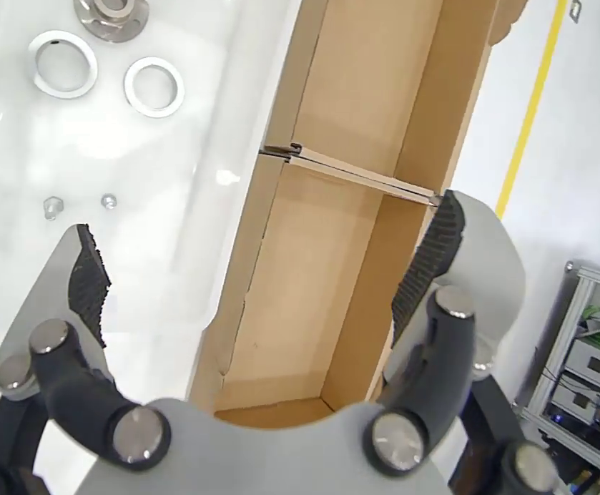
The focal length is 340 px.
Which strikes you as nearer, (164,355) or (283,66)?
(283,66)

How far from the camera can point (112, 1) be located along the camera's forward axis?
0.738 ft

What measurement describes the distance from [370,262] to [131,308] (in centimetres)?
29.6

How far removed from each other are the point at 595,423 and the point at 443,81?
3.405 meters

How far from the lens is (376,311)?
0.467 m

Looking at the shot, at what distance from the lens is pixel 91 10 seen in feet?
0.730

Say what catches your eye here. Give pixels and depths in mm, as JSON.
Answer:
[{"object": "hub", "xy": [109, 2], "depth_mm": 224}]

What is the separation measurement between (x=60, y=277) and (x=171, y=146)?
0.238m

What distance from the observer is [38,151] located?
0.249 meters

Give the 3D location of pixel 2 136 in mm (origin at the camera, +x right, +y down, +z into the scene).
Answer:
(-229, -83, 233)

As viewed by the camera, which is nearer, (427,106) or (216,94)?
(216,94)

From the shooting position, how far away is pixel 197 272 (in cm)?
35.9

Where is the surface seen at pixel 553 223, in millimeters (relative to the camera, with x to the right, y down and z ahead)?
(1648, -150, 2299)

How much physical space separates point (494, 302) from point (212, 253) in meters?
0.307

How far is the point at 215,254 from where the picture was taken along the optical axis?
364 millimetres

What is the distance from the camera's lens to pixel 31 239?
0.269 m

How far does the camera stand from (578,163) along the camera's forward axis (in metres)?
2.262
